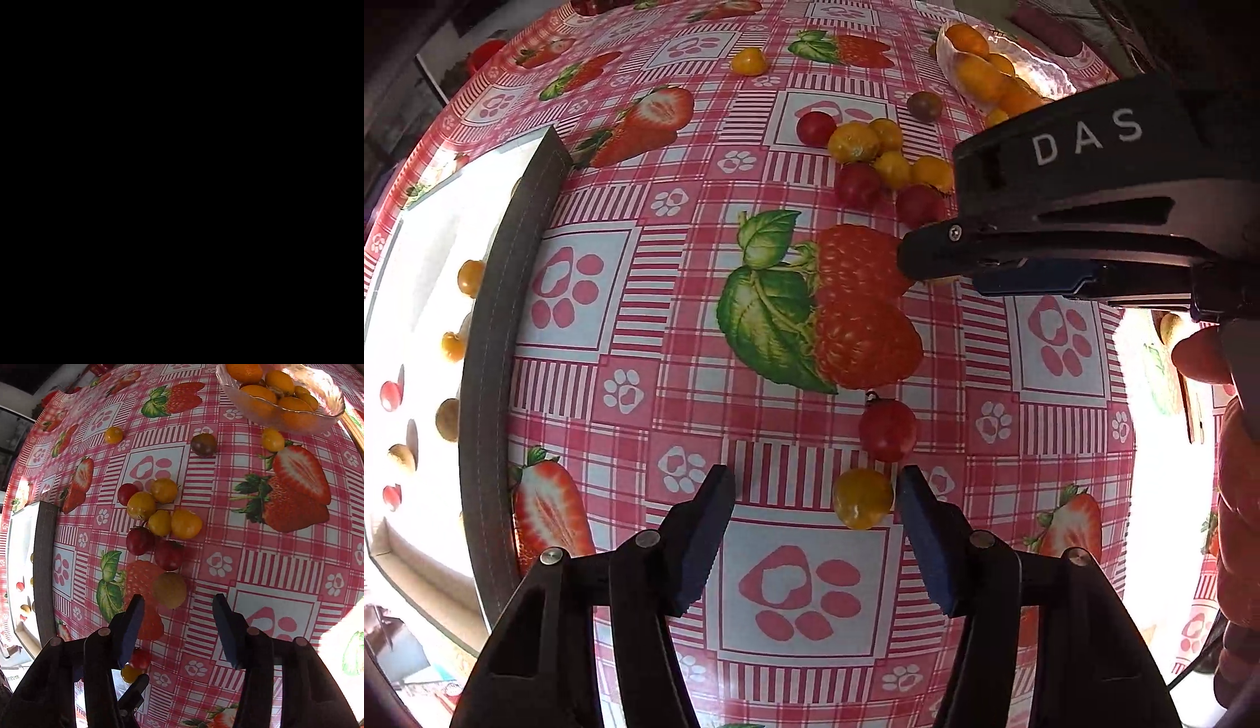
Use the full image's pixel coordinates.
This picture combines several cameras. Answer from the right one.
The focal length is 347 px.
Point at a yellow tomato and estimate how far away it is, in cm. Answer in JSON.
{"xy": [862, 498], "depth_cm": 11.1}
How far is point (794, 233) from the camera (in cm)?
14.4
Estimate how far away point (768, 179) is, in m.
0.148
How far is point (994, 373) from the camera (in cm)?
13.9
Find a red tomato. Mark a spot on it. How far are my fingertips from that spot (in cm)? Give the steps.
Where the fingertips would meet: pixel (814, 472), depth ≈ 13.1 cm
Red tomato: pixel (887, 428), depth ≈ 11.6 cm
Ahead = object depth - fingertip depth = 11.6 - 13.1 = -1.5 cm
Right of the fingertips ≈ 2.5 cm
Down from the fingertips ≈ -1.9 cm
Distance = √(ahead² + right² + down²) = √((-1.5)² + 2.5² + (-1.9)²) = 3.5 cm
